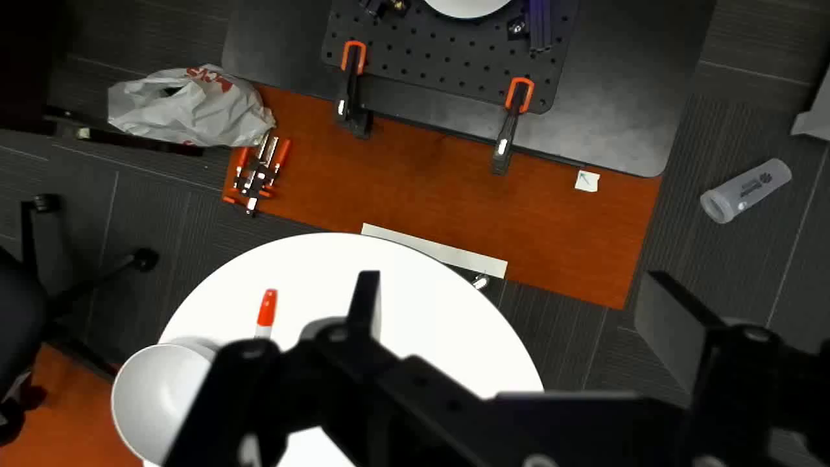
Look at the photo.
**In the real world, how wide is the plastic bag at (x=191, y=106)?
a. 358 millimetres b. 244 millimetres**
b

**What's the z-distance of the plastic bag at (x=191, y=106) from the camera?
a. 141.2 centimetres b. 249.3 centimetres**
a

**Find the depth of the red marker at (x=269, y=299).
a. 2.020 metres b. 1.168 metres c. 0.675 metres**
c

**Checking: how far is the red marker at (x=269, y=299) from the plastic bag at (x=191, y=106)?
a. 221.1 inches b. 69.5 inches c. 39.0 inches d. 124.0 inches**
c

